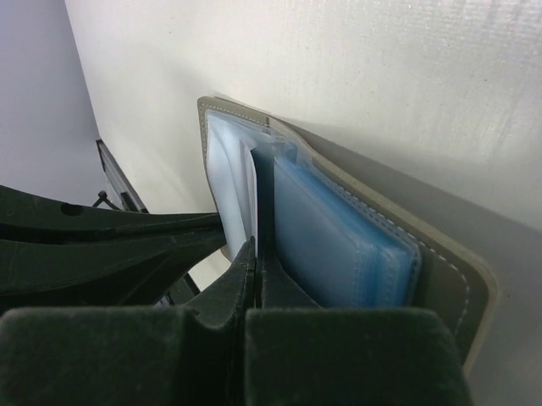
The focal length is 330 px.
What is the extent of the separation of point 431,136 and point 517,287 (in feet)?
0.13

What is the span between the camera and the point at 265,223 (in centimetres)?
14.1

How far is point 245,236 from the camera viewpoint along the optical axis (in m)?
0.17

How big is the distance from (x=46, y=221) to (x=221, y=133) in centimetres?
8.5

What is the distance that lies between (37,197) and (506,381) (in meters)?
0.18

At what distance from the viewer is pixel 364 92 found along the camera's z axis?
0.305 ft

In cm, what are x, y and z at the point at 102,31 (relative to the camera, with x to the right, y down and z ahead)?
(-17.9, -18.2, 34.4)

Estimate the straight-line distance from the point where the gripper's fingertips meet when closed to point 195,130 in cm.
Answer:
9.8

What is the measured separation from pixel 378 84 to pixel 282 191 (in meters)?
0.05

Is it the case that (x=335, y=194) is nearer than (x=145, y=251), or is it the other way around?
(x=335, y=194)

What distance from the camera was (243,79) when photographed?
0.471 ft

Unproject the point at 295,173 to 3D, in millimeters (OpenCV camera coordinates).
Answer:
(8, -11, 114)

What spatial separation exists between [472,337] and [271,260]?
6.3cm

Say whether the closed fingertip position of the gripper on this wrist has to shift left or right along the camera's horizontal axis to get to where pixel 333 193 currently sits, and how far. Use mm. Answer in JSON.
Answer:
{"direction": "right", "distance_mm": 25}

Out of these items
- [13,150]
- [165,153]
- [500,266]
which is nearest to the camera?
[500,266]

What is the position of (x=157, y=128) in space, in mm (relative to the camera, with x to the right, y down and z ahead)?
(-98, -64, 278)

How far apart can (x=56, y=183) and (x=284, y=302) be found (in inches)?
29.49

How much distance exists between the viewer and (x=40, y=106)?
0.59 meters

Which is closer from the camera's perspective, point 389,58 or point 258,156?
point 389,58

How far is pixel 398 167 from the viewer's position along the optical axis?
0.09 meters

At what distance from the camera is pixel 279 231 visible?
13.2 centimetres

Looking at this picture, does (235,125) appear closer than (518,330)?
No

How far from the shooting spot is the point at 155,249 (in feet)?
0.54

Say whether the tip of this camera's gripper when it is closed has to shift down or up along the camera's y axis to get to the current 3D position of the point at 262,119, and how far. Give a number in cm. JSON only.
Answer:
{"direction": "up", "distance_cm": 5.5}

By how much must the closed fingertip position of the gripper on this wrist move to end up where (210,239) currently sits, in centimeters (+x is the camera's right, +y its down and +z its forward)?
(-2.9, 0.0, 3.5)

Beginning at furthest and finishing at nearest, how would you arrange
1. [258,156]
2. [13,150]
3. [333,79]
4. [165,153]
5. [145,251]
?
[13,150]
[165,153]
[145,251]
[258,156]
[333,79]

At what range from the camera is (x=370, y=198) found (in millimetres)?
97
